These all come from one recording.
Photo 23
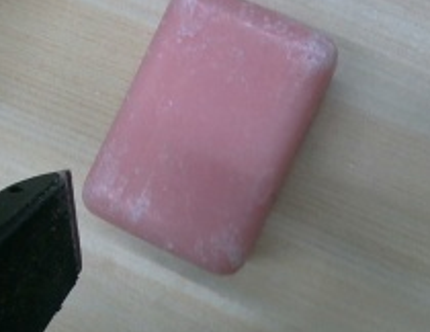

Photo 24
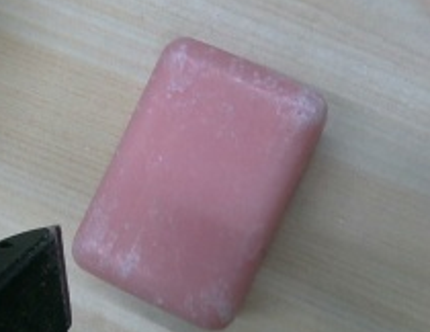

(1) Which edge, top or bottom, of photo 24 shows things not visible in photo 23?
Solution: top
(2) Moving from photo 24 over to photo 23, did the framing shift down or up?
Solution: down
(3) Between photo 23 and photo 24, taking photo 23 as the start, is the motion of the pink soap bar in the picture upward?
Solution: no
